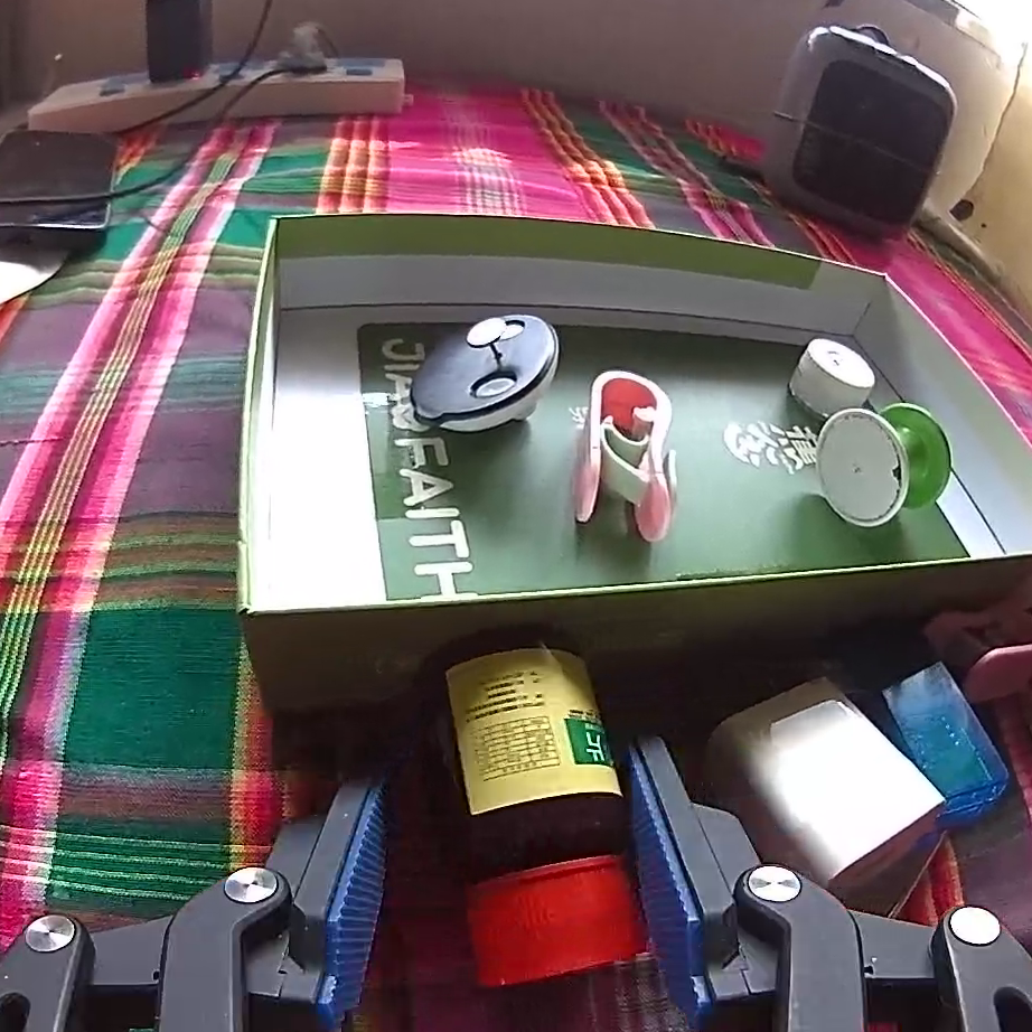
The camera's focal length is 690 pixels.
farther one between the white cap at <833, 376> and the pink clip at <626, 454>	white cap
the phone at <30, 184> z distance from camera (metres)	0.219
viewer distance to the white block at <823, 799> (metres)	0.108
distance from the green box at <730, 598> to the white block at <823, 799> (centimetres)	4.1
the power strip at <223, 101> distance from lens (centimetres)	32.4
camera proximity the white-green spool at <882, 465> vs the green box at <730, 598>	green box
